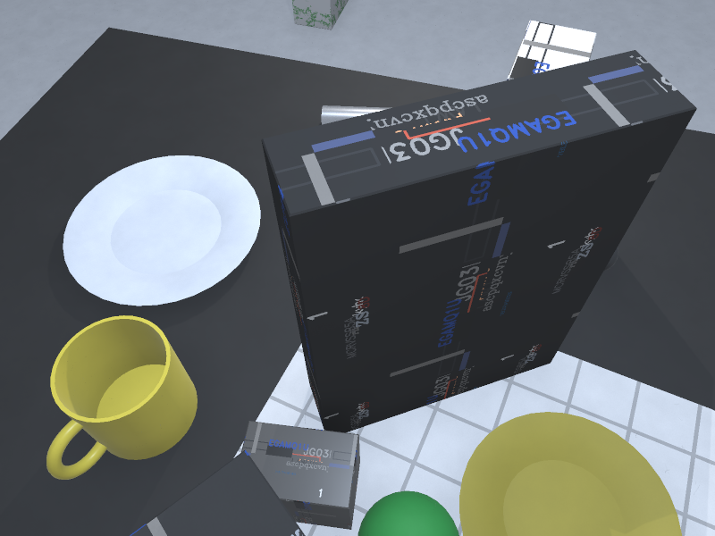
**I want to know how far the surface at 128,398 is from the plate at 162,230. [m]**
They're about 0.189 m apart.

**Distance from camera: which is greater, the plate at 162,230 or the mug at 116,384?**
The farther one is the plate.

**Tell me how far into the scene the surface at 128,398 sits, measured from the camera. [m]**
I'd estimate 0.506 m.

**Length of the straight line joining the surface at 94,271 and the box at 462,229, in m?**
Around 0.419 m.

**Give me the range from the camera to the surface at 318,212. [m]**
Approximately 0.256 m.

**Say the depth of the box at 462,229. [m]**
It's about 0.305 m away.

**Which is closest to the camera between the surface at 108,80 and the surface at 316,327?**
The closer one is the surface at 316,327.

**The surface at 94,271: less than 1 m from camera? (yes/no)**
Yes.

